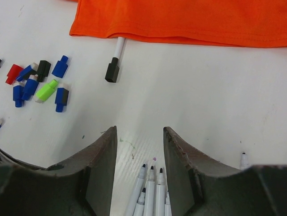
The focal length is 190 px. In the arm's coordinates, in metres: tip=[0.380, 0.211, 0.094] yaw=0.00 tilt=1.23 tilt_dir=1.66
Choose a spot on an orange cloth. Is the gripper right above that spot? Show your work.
Orange cloth: pixel (222, 22)
Going straight down, the gripper lands at: (159, 145)
Error right in the picture ≈ 0.085 m
Error up in the picture ≈ 0.141 m
Picture right, in the arm's axes = (cos(yaw), sin(yaw)) = (cos(0.00), sin(0.00)) = (1.000, 0.000)
Picture up, in the arm's axes = (-sin(yaw), cos(yaw)) = (0.000, 1.000)
Move = error right · picture right + error up · picture up = 0.085 · (1.000, 0.000) + 0.141 · (0.000, 1.000) = (0.085, 0.141) m
Goal = tip + move = (0.380, 0.211) + (0.085, 0.141) = (0.465, 0.352) m
Distance to move = √(0.085² + 0.141²) = 0.165 m
Lined up (within 0.02 m)? 0.165 ≥ 0.02, so no
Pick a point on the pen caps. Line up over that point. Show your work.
Pen caps: pixel (30, 88)
Going straight down, the gripper lands at: (159, 145)
Error right in the picture ≈ -0.193 m
Error up in the picture ≈ 0.091 m
Picture right, in the arm's axes = (cos(yaw), sin(yaw)) = (cos(0.00), sin(0.00)) = (1.000, 0.000)
Picture up, in the arm's axes = (-sin(yaw), cos(yaw)) = (0.000, 1.000)
Move = error right · picture right + error up · picture up = -0.193 · (1.000, 0.000) + 0.091 · (0.000, 1.000) = (-0.193, 0.091) m
Goal = tip + move = (0.380, 0.211) + (-0.193, 0.091) = (0.187, 0.302) m
Distance to move = √((-0.193)² + 0.091²) = 0.213 m
Lined up to begin with (within 0.02 m)? 0.213 ≥ 0.02, so no
